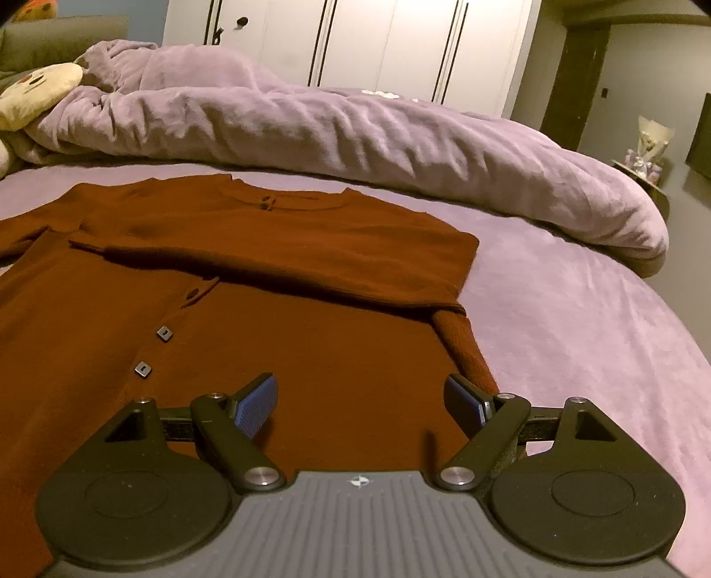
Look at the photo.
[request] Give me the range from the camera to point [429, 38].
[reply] Depth: 1.57 m.
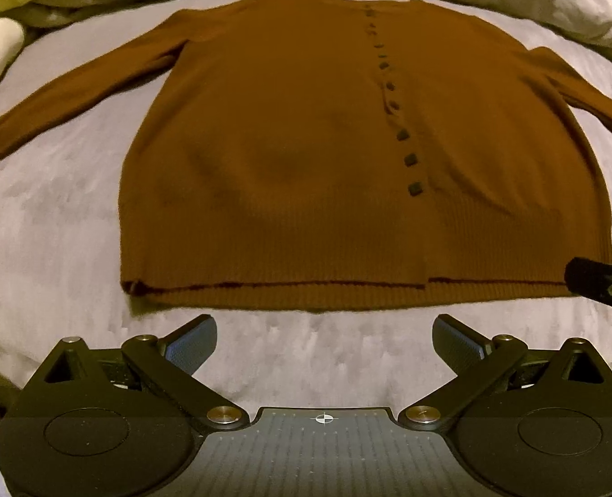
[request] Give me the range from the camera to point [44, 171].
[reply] Depth: 0.26 m.
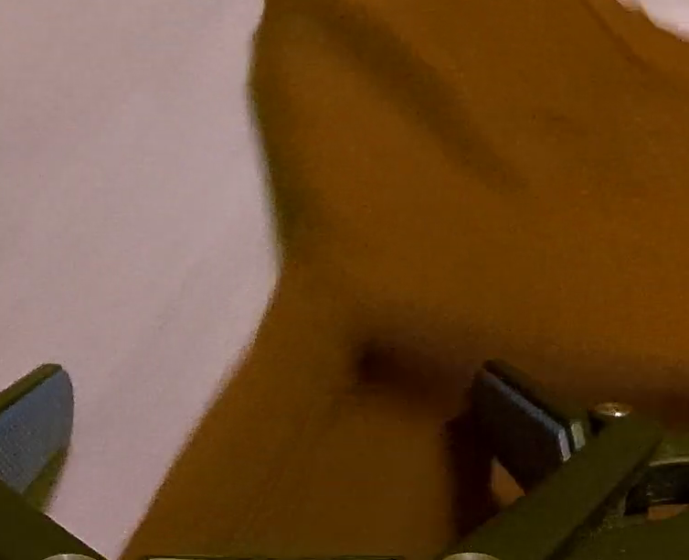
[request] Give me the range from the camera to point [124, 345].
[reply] Depth: 0.18 m.
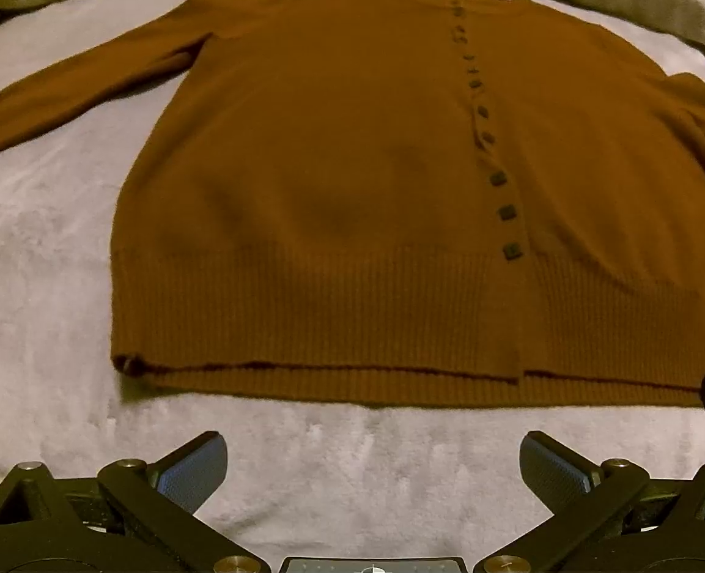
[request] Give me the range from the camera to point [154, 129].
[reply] Depth: 0.29 m.
